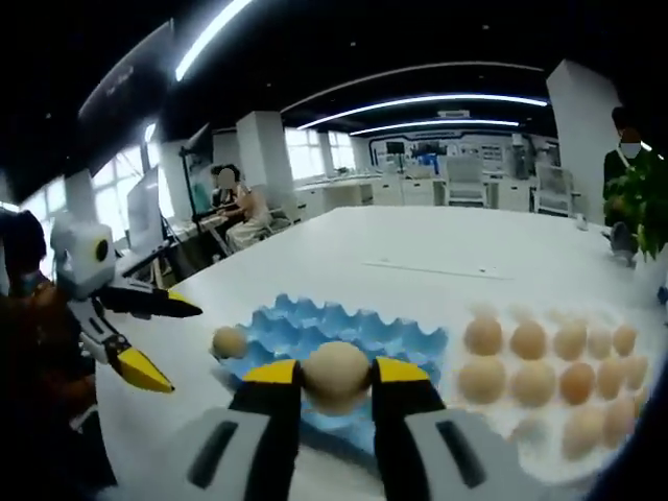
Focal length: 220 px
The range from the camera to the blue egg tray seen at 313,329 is 22.8 cm.
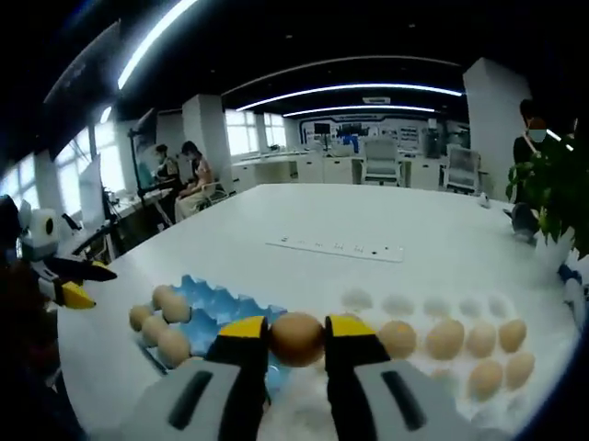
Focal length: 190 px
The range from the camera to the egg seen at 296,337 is 9.4 cm.
